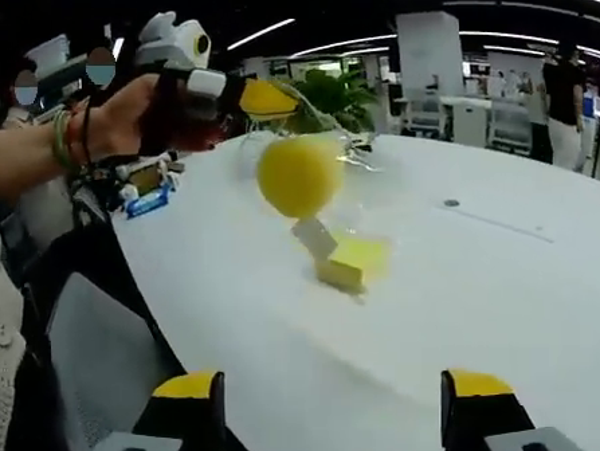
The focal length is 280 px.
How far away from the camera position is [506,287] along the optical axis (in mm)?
330

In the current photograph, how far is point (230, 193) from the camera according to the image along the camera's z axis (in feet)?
2.914

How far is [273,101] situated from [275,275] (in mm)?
305

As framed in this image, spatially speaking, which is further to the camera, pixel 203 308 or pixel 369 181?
pixel 369 181

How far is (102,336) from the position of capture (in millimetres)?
263

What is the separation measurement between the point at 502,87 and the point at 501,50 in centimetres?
101.8

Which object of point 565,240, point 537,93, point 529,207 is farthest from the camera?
point 537,93

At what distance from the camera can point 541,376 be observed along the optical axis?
0.644 ft

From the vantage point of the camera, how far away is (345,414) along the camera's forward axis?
0.238 metres

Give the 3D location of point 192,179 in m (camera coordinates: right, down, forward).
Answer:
(-0.480, -0.211, 1.194)

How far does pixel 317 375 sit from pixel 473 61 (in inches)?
248.67

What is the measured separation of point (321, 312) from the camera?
0.378 metres

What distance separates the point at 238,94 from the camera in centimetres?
22.8

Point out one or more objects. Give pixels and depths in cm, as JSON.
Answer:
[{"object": "table", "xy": [506, 295], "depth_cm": 31.7}, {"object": "grey chair", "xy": [102, 334], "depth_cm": 26.5}, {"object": "round yellow sample", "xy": [300, 175], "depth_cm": 24.5}]

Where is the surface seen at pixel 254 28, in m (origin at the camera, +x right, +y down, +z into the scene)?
(-1.049, -4.054, 4.770)

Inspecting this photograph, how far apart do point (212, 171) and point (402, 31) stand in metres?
5.224

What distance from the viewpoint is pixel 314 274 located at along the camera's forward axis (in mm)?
453

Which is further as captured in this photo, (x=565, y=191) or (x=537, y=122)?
(x=537, y=122)
